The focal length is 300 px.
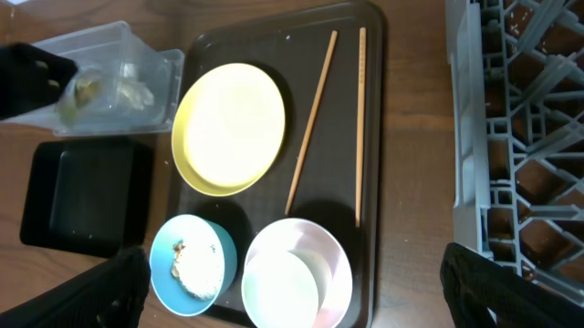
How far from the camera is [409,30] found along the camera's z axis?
34.5cm

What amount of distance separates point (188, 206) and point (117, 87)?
18.7 centimetres

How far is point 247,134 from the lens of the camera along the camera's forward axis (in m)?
0.408

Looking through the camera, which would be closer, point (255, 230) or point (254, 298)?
point (254, 298)

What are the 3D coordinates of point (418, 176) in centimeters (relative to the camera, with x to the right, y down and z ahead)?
(13.9, 1.5, 31.7)

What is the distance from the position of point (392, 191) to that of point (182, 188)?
297 mm

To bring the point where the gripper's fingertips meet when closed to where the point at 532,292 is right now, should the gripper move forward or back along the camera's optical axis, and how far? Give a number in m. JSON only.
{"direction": "back", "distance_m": 0.031}

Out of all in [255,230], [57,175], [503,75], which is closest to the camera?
[503,75]

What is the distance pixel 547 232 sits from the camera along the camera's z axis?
25.9 cm

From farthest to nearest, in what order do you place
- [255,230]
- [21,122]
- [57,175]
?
[57,175], [21,122], [255,230]

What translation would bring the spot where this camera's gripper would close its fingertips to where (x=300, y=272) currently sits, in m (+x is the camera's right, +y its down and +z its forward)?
(0.010, 0.063, 0.167)

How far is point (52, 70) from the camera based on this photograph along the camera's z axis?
34.6cm

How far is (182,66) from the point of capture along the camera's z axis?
475mm

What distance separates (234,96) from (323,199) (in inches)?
7.79

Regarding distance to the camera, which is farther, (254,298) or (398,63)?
(398,63)

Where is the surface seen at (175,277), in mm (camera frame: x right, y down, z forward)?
(-155, 157, 402)

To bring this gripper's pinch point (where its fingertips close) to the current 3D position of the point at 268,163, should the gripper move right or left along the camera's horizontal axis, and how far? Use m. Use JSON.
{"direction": "left", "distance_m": 0.026}

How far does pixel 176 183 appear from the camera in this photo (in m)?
0.449

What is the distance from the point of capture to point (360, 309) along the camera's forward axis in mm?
314

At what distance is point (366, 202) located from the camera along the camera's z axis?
330mm

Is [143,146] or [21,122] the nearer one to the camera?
[143,146]

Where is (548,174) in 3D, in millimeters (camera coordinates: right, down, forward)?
(235, 11, 266)

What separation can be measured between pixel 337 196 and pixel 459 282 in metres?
0.261

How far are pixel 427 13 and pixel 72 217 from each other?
0.647 m

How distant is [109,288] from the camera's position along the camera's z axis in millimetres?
76

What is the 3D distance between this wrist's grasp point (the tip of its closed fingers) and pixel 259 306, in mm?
214
